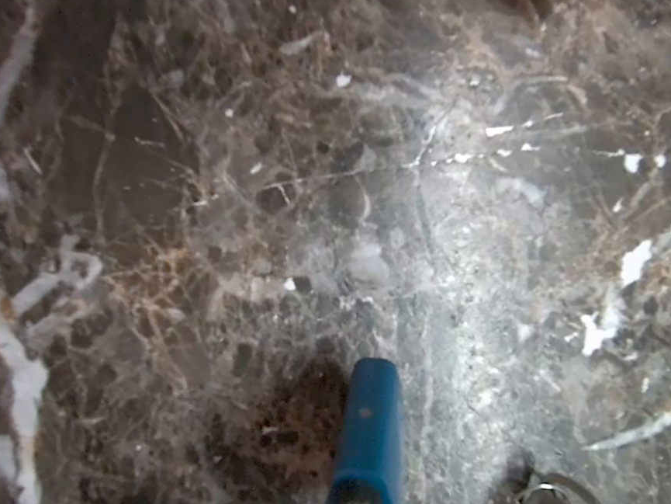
Where along the depth axis is the spot at (67, 140), counting from the camera? In cm, please. Just the number.
11.9
Is the separation between the spot at (441, 234) and the camera under 20 centimeters?
yes
how far between the spot at (67, 140) and the spot at (71, 402)
In cm, please. Just the number.
5.6
Which of these is closer to the viewer: the spot at (301, 172) or the spot at (613, 492)?
spot at (301, 172)
Check whether the distance from the camera to the spot at (622, 276) exceeds 10 centimeters.
yes
How far back from the lens is the spot at (71, 402)? In cm, please. Just the number.
11.9
please estimate depth for the spot at (533, 46)
In cm, please. Just the number.
15.1
